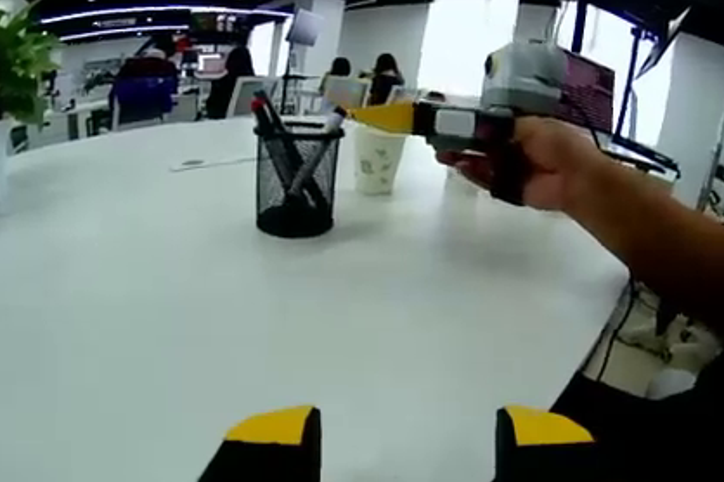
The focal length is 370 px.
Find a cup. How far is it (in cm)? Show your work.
Pixel: (378, 151)
Opposite edges: (355, 158), (397, 167)
Size in the image = √((397 − 355)² + (167 − 158)²) = 43 px
Physical size ≈ 5.7 cm
Distance from the camera = focal length × physical size / size in the image = 370 × 5.7 / 43 = 49.0 cm
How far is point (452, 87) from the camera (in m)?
5.113
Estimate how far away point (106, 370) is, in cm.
15.3
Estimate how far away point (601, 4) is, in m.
0.748
